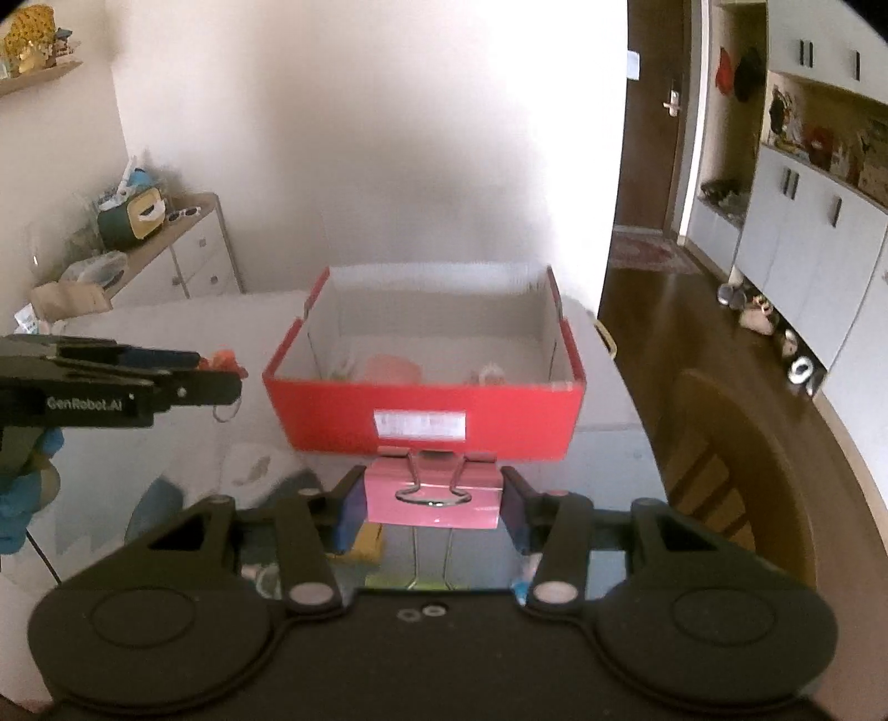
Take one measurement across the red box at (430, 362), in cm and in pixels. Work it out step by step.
Physical span ≈ 28.2 cm
Opposite edges: (270, 362), (580, 362)
Span in the image = 580 − 270 = 310 px
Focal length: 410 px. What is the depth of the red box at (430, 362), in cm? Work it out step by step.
Depth = focal length × physical span / span in the image = 410 × 28.2 / 310 = 37.3 cm
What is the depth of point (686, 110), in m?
1.98
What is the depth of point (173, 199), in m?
1.10
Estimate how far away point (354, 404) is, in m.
0.35
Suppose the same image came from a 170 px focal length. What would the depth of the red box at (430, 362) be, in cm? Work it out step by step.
Depth = focal length × physical span / span in the image = 170 × 28.2 / 310 = 15.5 cm
